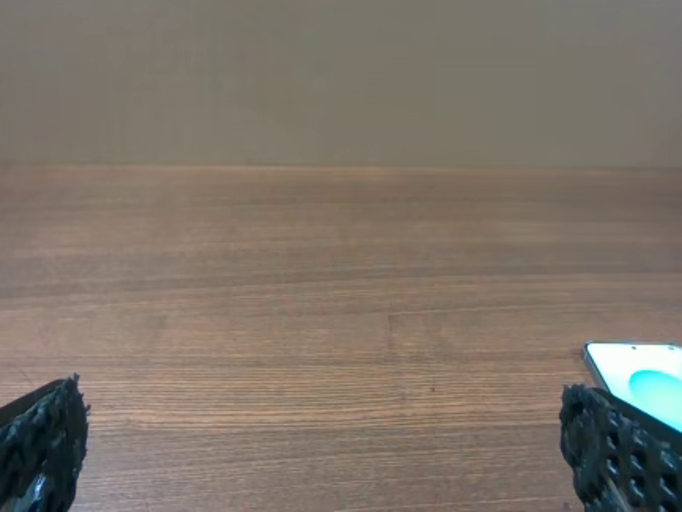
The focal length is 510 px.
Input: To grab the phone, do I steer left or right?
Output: Should be right.
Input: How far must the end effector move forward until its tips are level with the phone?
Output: About 185 millimetres along the axis.
